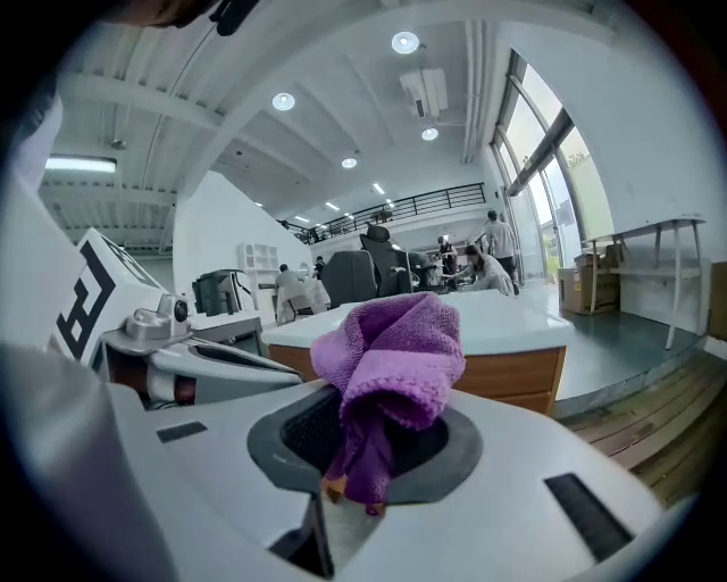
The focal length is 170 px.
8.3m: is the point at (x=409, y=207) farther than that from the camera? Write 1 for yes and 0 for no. 0
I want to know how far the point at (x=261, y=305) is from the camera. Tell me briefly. 3.24m.
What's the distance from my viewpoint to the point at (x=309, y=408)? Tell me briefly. Roughly 0.07m.
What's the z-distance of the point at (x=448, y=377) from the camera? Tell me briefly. 0.07m or so.
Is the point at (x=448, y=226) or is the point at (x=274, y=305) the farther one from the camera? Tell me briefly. My answer is the point at (x=448, y=226).
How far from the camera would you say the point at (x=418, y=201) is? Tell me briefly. The depth is 5.53m.
